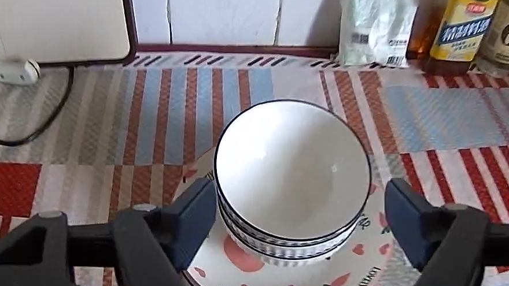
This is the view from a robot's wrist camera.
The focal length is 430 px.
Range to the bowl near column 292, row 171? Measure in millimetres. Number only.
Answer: 345
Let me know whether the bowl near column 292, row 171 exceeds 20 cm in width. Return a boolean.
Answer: False
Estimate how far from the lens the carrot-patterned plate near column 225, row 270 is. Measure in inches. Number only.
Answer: 13.4
